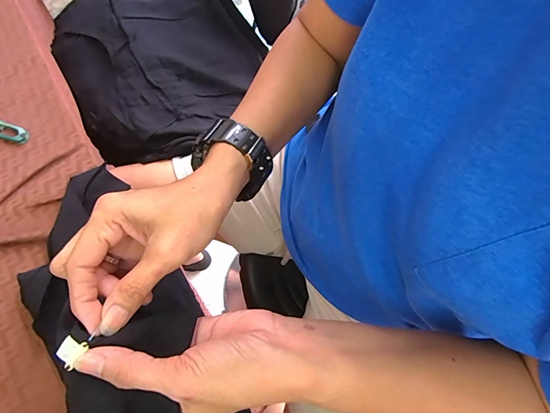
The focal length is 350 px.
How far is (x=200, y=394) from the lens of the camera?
193 mm

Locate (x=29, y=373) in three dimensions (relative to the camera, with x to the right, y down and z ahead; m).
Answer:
(-0.250, 0.170, 0.328)

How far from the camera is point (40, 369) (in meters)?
0.330

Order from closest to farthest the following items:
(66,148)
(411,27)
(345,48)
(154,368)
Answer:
(154,368), (411,27), (345,48), (66,148)

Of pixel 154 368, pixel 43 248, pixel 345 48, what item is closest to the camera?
pixel 154 368

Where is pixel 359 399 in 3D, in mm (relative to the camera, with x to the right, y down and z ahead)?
(52, 122, 225)

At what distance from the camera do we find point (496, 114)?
0.651 ft

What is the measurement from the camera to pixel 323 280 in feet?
1.456

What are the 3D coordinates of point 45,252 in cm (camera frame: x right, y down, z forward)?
(-25.9, 5.2, 36.6)

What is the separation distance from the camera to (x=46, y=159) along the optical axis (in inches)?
15.91

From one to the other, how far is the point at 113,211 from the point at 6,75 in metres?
0.389

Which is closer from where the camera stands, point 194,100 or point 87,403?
point 87,403

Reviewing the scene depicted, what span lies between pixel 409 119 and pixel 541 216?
0.313 ft

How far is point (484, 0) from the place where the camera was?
193 mm

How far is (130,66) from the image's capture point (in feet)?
1.860

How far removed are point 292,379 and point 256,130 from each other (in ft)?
0.613

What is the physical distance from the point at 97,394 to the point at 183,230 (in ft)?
0.359

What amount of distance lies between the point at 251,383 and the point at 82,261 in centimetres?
12.7

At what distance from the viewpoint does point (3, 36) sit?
0.457 metres

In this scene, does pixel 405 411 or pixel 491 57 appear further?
pixel 405 411

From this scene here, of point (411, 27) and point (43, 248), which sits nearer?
point (411, 27)

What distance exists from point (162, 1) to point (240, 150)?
51.8 centimetres

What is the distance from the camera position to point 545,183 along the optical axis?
0.203m
